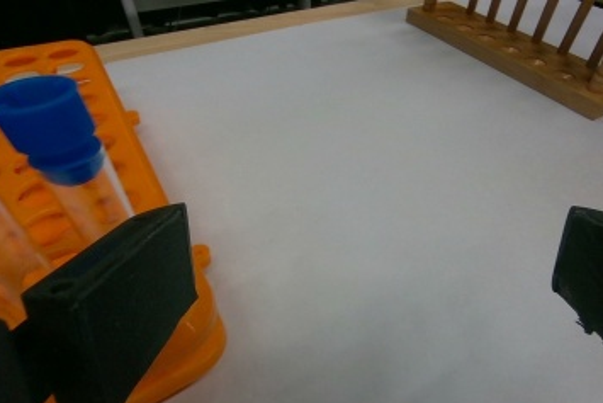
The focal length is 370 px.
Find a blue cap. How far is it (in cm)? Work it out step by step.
Position in the image: (36, 109)
Edges: (21, 150), (82, 102)
Size in pixels = √((82 − 21)² + (150 − 102)²) = 78 px
Actual size ≈ 1.5 cm
Distance from the camera = focal length × actual size ÷ size in pixels = 370 × 1.5 ÷ 78 = 7.1 cm
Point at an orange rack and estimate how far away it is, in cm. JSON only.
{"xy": [189, 356], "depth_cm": 12.3}
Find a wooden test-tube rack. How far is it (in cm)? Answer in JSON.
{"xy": [580, 80], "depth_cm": 31.5}
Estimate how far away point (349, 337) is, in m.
0.16
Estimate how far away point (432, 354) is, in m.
0.16
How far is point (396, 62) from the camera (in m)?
0.35
